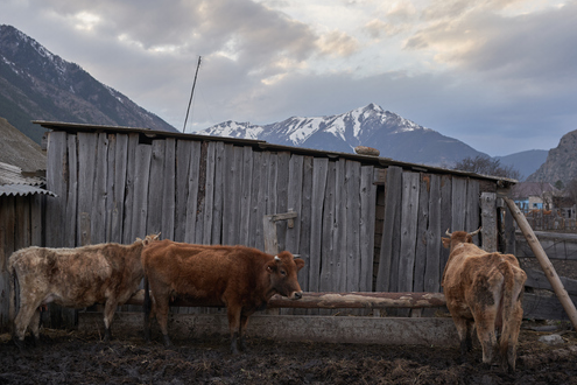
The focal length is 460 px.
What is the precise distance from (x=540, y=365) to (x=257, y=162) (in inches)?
198

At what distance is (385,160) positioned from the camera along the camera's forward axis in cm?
763

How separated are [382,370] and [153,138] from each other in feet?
17.5

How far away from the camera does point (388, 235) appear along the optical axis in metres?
7.91

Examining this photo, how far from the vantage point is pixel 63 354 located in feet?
19.2

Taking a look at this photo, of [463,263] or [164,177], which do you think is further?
[164,177]

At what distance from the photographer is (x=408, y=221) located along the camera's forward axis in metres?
7.93

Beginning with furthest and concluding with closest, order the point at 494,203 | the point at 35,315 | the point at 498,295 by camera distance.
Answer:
the point at 494,203 > the point at 35,315 > the point at 498,295

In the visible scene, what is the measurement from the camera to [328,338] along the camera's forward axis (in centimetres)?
650

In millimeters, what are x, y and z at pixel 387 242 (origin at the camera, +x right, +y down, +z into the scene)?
(1709, 856, 7911)

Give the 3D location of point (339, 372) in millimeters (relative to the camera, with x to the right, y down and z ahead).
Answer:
(568, 1994, 5061)

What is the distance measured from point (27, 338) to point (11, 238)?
166 centimetres

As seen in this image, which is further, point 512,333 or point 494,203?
point 494,203

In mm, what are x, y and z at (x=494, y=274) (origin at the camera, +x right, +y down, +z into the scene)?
(2260, 901, 5003)

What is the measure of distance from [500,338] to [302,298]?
8.43ft

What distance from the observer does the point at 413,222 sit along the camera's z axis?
26.0ft

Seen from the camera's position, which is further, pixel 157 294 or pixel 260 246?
pixel 260 246

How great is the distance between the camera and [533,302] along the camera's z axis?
7431mm

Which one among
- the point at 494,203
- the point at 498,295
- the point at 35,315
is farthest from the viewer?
the point at 494,203

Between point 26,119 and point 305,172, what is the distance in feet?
273

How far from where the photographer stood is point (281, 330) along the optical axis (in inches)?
261

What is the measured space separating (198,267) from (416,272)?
379 centimetres

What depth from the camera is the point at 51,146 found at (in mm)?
7764
